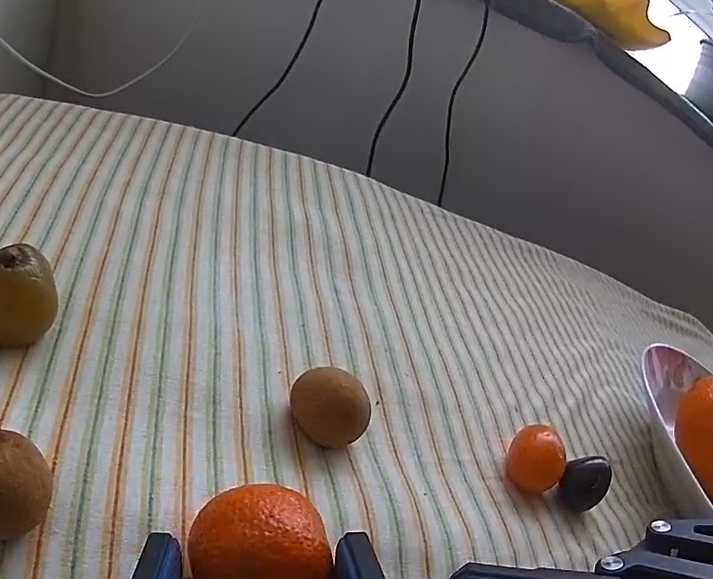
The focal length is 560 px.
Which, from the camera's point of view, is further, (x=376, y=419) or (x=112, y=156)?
(x=112, y=156)

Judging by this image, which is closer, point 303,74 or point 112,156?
point 112,156

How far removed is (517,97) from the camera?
1.704 feet

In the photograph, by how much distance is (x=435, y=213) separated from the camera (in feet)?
1.247

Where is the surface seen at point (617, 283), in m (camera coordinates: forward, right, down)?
(0.460, 0.233, -0.015)

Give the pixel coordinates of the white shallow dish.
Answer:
(662, 385)

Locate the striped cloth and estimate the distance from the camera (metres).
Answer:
(180, 259), 0.227 metres

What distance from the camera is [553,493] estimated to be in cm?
20.8

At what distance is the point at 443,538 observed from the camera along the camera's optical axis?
16.4cm

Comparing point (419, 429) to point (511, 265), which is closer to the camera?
point (419, 429)

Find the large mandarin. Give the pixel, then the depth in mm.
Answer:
[261, 560], 103 mm

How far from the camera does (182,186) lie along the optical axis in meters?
0.275

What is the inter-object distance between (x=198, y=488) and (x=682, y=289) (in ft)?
2.461

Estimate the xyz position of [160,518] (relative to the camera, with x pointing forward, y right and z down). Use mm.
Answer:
(130, -51, 59)

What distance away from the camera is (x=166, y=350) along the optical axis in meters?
0.182

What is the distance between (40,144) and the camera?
0.261 m

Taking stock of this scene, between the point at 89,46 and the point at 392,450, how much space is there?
451 mm

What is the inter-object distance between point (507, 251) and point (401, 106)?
0.193 metres

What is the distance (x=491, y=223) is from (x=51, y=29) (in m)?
0.488

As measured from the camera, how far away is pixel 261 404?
7.19 inches
